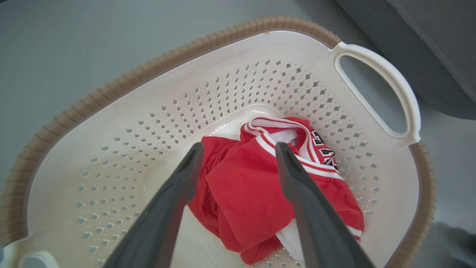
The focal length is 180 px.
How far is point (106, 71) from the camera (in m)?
0.264
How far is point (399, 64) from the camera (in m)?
0.294
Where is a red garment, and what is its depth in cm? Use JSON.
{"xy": [240, 207], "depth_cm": 18.3}
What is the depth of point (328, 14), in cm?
37.1
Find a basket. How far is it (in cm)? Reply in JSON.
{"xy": [98, 160], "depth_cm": 16.6}
